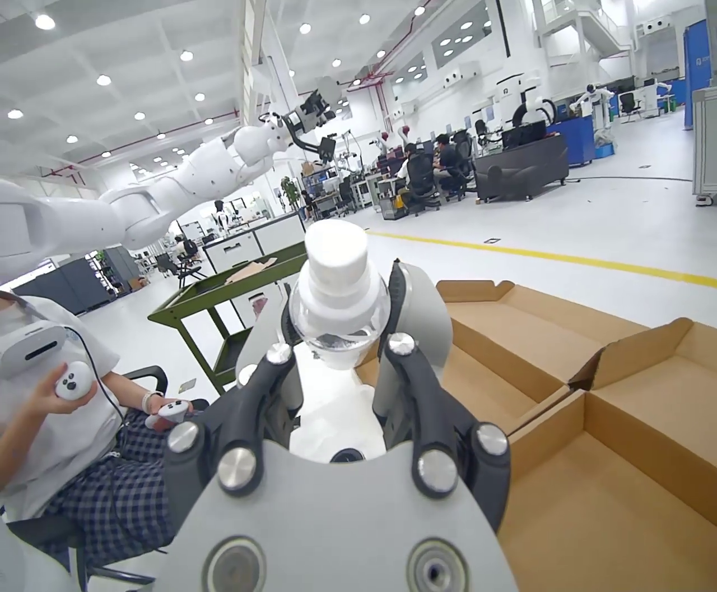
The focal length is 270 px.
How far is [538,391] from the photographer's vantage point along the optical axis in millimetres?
355

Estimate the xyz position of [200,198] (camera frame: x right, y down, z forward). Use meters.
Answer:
(-0.348, -0.200, 0.628)

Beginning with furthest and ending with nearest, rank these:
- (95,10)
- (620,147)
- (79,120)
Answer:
1. (79,120)
2. (620,147)
3. (95,10)

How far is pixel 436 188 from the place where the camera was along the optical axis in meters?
4.58

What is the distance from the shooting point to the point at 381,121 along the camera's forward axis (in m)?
6.38

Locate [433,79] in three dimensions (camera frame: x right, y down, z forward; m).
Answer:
(1.866, -4.378, 5.526)

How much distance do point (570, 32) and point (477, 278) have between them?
14.891ft

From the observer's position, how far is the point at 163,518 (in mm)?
474

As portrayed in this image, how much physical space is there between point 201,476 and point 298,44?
6409 millimetres

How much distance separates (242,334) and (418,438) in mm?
1428

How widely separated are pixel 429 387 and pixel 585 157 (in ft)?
16.62

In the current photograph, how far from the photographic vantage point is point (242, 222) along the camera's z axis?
585.6cm

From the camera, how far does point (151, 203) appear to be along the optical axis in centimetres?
57.7

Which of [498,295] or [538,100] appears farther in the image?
[538,100]

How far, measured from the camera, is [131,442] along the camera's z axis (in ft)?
2.08

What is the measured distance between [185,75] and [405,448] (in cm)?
665.1

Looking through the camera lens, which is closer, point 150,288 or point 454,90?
point 454,90

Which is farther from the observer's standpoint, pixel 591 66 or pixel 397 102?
pixel 397 102

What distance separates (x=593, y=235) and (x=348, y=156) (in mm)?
5256

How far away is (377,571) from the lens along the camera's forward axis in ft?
0.14

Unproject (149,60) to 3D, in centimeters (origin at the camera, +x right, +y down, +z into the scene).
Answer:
(-308.0, -348.1, 389.2)

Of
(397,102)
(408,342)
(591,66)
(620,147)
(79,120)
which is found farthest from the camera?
(397,102)

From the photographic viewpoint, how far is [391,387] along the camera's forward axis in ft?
0.28
